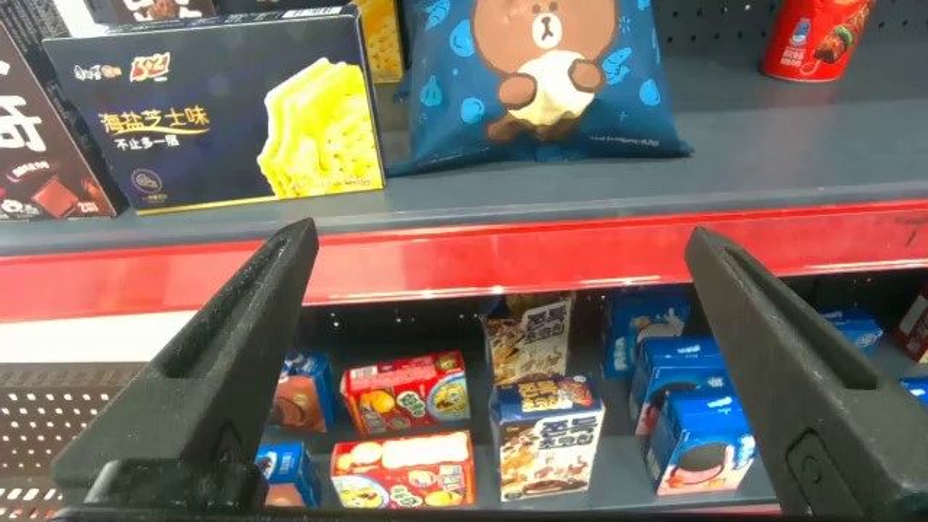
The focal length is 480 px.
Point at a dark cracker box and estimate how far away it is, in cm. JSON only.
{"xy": [216, 108], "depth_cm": 25.7}
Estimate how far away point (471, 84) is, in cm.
26.8
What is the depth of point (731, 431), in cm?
46.4
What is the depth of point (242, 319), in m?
0.09
